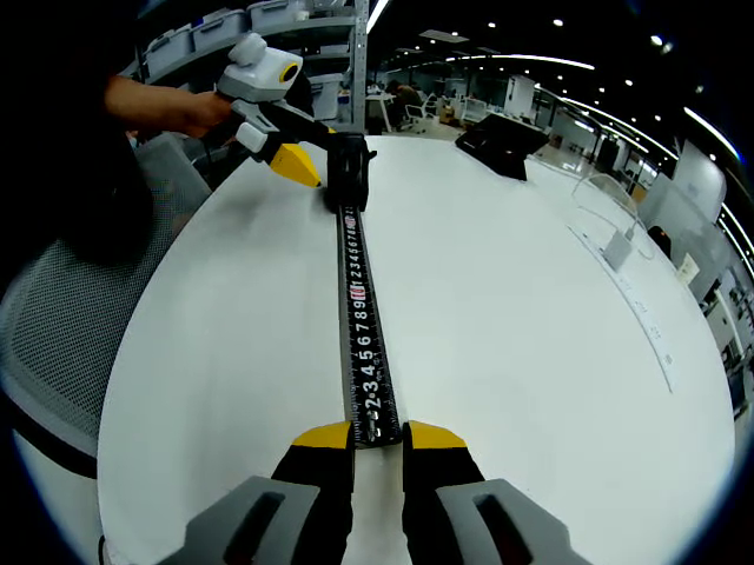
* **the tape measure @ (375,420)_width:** 2.4 centimetres.
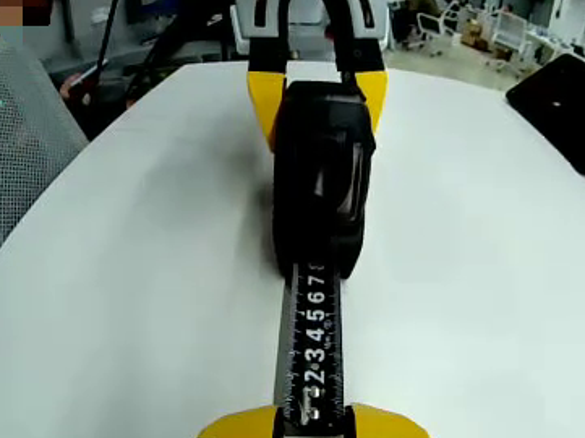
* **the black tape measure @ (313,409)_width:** 2.1 centimetres.
